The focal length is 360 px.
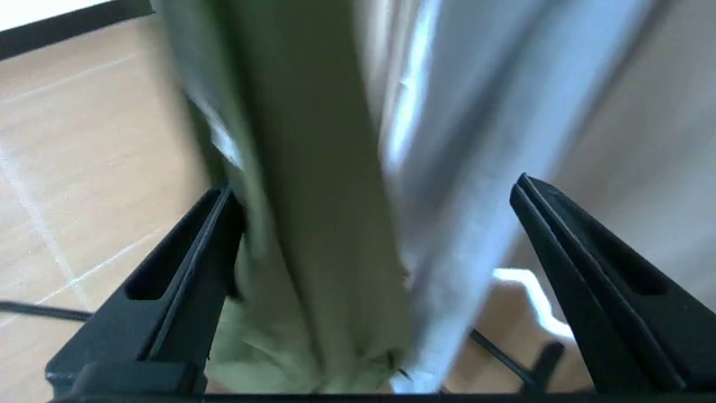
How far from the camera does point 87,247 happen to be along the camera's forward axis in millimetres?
907

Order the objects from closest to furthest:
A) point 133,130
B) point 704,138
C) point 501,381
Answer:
point 704,138
point 501,381
point 133,130

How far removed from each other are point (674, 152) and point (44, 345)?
4.030ft

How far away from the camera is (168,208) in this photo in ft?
3.231

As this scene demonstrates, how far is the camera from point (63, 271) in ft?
2.848

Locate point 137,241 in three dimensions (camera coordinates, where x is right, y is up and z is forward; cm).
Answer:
(-56.5, -9.7, 92.4)

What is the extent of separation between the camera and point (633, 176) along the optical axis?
0.584 meters

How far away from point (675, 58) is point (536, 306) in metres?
0.608

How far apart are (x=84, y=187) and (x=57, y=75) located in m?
0.574

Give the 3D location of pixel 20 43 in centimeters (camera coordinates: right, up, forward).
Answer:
(-124.2, 59.5, 131.5)

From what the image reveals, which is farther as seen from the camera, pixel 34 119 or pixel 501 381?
pixel 34 119

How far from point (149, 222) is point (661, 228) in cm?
112.9

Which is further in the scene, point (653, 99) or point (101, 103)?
point (101, 103)

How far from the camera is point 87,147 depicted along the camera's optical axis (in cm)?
109.4

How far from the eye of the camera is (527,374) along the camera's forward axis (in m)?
0.780

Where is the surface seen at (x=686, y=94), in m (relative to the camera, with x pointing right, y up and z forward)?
(0.441, 0.146, 0.475)

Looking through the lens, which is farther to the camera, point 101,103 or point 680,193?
point 101,103

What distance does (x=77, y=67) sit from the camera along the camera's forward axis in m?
1.301

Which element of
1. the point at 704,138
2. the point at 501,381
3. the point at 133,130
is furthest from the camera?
the point at 133,130

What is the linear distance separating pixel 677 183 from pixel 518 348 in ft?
1.535

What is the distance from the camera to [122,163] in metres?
1.062

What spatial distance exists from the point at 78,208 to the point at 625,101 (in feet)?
4.103

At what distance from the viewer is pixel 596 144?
60.1 cm
